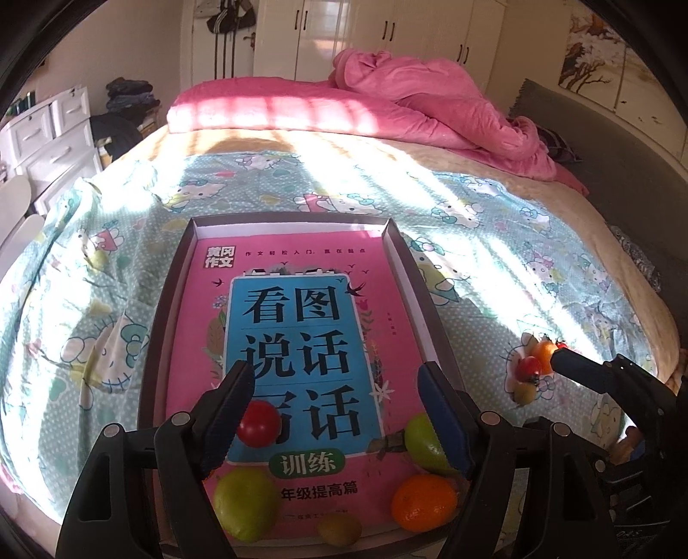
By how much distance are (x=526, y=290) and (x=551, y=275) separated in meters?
0.093

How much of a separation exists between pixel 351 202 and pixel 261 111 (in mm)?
449

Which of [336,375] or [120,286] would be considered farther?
[120,286]

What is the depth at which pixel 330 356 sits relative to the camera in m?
0.204

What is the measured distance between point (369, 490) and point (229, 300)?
190 millimetres

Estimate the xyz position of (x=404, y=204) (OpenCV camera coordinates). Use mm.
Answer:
(104, -143, 393)

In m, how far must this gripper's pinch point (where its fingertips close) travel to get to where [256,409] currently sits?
0.064

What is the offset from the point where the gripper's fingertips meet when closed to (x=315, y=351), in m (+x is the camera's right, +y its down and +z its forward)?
(-0.018, 0.010, 0.074)

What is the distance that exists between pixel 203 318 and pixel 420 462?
20.1 centimetres

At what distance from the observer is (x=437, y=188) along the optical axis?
0.447 metres

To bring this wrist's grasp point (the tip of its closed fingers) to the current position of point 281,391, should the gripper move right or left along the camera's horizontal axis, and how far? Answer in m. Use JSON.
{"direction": "left", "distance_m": 0.042}

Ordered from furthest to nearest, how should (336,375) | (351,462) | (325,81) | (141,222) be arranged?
(325,81) → (141,222) → (336,375) → (351,462)

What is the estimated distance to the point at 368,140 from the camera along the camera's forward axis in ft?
1.951

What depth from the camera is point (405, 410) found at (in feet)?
0.604

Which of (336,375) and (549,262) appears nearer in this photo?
(336,375)

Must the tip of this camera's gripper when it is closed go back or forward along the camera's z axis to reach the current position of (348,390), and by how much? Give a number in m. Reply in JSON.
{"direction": "forward", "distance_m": 0.057}

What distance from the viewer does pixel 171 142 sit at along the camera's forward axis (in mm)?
497

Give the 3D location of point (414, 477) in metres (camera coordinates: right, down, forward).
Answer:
(0.047, 0.113, 0.131)

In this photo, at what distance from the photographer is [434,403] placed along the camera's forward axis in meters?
0.091

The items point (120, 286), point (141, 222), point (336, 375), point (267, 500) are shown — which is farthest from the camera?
point (141, 222)

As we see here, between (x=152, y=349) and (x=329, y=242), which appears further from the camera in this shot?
(x=329, y=242)

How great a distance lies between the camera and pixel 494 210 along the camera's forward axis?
442mm

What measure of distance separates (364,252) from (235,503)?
253 millimetres

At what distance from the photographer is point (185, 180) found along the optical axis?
35.6cm

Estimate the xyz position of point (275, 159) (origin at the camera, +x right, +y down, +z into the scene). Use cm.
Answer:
(-11.1, -23.6, 41.1)

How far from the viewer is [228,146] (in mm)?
462

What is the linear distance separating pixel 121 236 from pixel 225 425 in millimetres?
324
